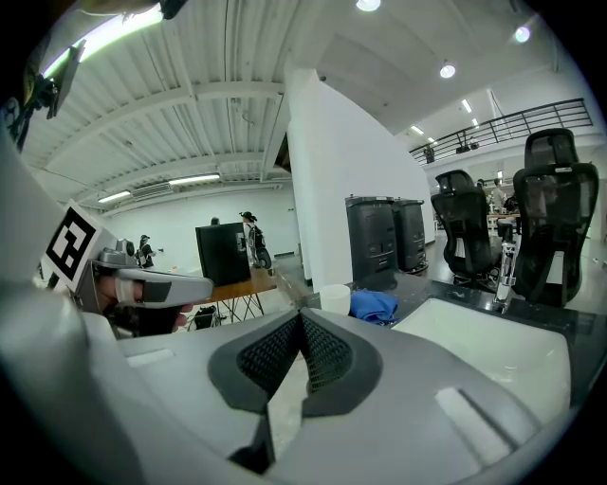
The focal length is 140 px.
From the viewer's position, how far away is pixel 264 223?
4386 millimetres

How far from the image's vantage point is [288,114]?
152.8 centimetres

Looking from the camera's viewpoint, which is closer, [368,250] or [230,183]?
[368,250]

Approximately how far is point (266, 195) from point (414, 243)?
411.4cm

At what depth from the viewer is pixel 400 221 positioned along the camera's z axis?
161.0 cm

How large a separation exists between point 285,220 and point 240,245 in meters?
3.60

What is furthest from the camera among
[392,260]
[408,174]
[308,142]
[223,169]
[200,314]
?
[223,169]

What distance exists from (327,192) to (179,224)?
451.7 centimetres

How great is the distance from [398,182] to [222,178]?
439.2 cm

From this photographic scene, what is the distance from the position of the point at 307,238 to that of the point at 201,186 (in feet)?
14.16

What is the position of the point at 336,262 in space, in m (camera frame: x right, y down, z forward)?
(0.229, 0.154, 0.954)

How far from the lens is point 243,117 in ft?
5.44

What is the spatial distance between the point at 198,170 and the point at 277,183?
2.18m

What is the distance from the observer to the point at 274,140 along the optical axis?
82.92 inches

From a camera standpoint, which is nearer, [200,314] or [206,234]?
[206,234]

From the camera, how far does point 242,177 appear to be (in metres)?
3.79

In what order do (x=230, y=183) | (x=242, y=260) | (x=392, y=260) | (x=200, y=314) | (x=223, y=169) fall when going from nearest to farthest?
(x=242, y=260) < (x=392, y=260) < (x=200, y=314) < (x=223, y=169) < (x=230, y=183)

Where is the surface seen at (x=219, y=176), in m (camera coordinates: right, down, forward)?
(-1.892, -1.454, 2.843)

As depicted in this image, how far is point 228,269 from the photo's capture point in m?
1.06

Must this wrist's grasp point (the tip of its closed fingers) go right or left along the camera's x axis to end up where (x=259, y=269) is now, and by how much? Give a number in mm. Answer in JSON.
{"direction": "left", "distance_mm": 451}

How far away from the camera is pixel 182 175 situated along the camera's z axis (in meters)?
2.74

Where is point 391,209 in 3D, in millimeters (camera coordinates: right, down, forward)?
(914, -316, 1326)

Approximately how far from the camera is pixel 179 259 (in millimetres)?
3441

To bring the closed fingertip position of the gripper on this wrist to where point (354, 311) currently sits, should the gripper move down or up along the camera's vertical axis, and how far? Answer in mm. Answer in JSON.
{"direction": "down", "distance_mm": 137}

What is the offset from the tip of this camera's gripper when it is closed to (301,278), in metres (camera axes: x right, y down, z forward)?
(-0.020, 0.598, 2.310)

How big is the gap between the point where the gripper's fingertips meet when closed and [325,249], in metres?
0.83

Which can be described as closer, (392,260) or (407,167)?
(392,260)
